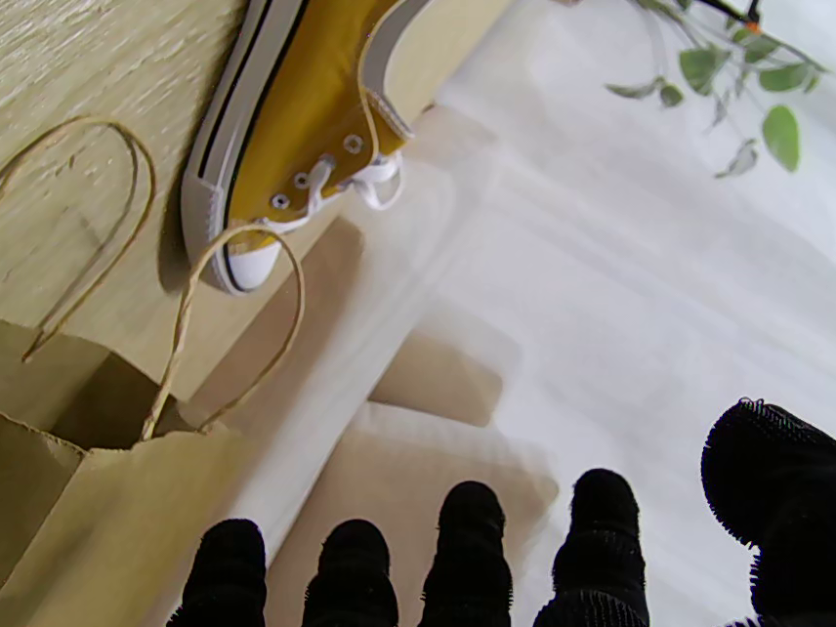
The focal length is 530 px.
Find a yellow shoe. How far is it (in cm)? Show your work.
Location: (303, 135)
Endpoints: (208, 112), (403, 142)
Apparent size = √((403 - 208)² + (142 - 112)²) = 197 px
Physical size ≈ 10.0 cm
Distance = focal length × physical size / apparent size = 530 × 10.0 / 197 = 26.9 cm
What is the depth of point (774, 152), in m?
0.823
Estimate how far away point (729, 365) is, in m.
0.679
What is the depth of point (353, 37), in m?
0.262
